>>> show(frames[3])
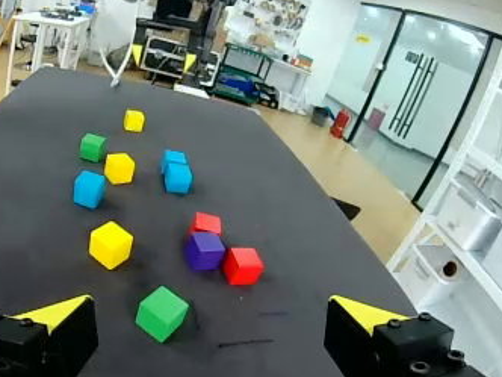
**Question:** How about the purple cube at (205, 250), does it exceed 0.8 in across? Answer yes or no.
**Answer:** yes

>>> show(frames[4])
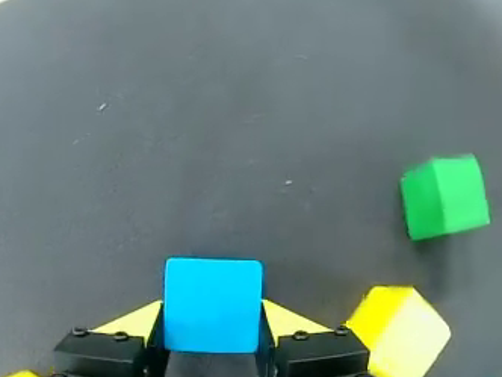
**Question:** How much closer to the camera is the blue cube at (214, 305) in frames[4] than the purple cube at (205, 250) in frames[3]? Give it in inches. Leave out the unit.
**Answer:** 9.3

